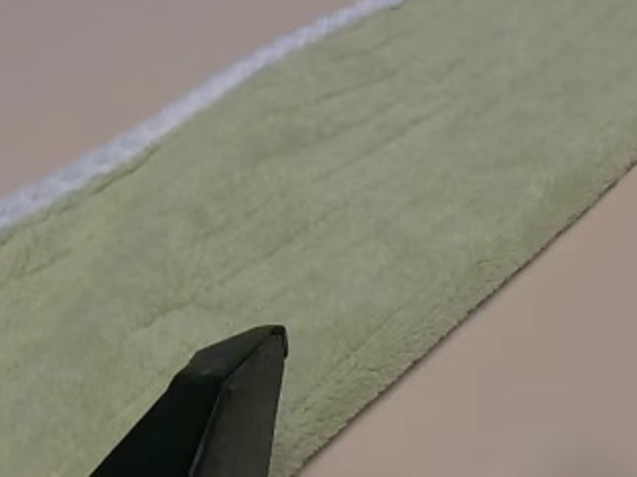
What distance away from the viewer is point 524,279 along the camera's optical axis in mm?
223

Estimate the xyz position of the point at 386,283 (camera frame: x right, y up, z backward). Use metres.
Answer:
(0.019, -0.012, -0.221)

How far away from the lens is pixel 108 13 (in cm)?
34.2

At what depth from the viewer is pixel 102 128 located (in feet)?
0.936

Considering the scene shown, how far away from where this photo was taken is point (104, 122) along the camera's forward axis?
0.288 metres

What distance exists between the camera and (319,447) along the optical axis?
0.189 m

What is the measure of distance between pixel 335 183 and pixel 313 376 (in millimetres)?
67

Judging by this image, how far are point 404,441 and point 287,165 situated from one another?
3.87 inches

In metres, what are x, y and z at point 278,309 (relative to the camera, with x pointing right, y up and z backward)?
(-0.010, -0.019, -0.213)

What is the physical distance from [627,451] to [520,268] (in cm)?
6.3

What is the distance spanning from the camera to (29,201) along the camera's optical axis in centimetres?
25.8

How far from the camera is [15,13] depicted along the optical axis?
0.345 metres

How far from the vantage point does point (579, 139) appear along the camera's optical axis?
255 mm

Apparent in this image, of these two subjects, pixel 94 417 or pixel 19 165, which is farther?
pixel 19 165

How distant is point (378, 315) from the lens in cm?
21.3

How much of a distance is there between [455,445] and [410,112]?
12.2 centimetres

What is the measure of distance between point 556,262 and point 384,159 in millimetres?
63

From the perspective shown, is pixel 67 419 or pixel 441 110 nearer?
pixel 67 419

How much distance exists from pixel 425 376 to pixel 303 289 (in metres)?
0.041

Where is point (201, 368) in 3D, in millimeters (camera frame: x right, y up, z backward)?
(-15, -17, -104)
